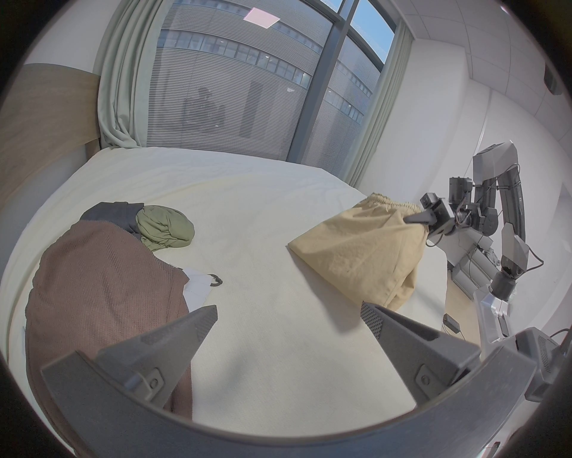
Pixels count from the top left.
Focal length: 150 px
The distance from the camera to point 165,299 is 156 millimeters.
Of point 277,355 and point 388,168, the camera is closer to point 277,355.
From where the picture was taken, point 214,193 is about 456 millimeters away.
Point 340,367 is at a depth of 175 millimeters.
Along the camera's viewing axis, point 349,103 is 1336 millimeters out.
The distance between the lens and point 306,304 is 257 millimeters.
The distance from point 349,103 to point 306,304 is 1990 millimeters.
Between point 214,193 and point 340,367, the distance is 527 millimeters.
